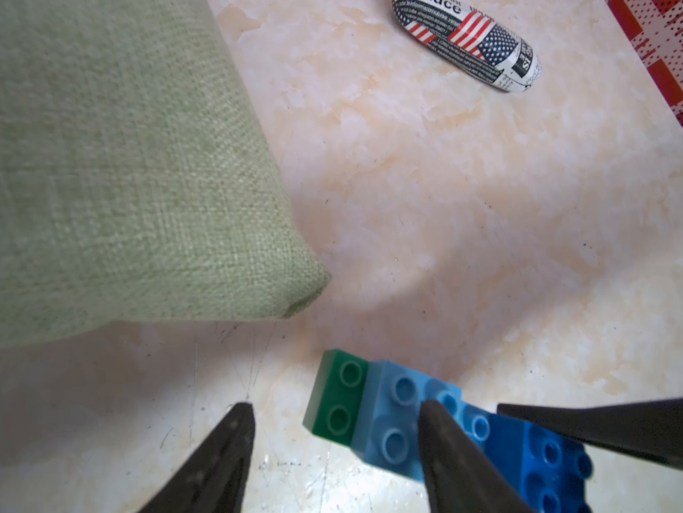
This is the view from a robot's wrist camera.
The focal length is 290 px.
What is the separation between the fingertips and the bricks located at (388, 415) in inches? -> 0.8 in in a straight line.
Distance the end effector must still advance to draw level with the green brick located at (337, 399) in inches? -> Close to 0.6 in.
